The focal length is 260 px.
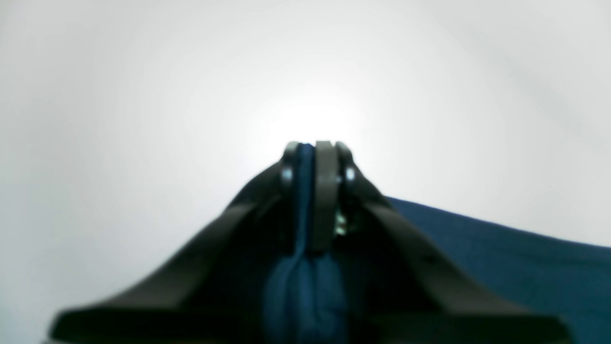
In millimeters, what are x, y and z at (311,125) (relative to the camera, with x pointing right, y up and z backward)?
(1, 26, -139)

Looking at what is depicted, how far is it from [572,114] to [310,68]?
159 mm

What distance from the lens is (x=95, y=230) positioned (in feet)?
0.381

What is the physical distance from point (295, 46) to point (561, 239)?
17.4cm

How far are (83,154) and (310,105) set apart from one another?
0.116 meters

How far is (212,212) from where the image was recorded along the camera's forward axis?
4.79 inches

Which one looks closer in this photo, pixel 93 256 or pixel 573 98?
pixel 93 256

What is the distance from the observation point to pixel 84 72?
0.141 meters

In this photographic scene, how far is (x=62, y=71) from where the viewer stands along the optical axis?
0.140 meters

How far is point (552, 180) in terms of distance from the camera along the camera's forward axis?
0.138 meters

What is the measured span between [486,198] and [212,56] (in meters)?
0.168

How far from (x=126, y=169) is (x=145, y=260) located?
0.146ft

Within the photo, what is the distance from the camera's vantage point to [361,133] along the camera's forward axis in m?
0.141

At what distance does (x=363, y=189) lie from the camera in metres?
0.092

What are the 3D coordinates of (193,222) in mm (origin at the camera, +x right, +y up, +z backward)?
(-54, -22, -120)

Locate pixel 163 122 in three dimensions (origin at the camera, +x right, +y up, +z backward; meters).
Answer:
(-0.076, 0.027, -0.133)

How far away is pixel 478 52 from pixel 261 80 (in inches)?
5.34

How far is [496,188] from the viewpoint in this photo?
0.135 m

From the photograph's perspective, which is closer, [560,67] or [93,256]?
[93,256]

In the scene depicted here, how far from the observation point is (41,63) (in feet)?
0.463
